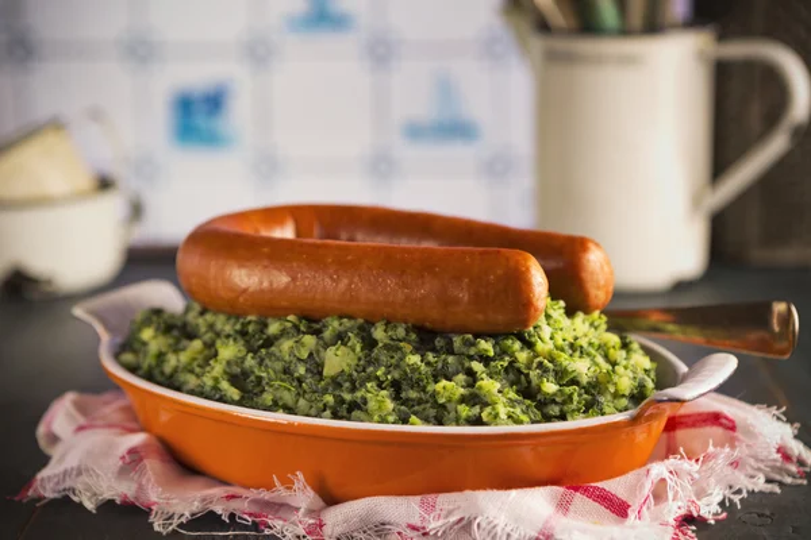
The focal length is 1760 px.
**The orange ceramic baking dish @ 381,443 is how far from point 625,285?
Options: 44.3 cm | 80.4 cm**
44.3 cm

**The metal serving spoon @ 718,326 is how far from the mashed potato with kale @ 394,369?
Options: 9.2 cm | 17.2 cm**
17.2 cm

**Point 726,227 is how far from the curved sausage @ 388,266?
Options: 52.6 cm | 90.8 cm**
52.6 cm

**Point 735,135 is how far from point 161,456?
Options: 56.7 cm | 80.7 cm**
56.7 cm

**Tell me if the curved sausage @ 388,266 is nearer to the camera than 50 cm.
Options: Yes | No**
No

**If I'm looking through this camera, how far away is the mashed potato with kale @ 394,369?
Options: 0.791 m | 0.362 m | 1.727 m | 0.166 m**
0.791 m

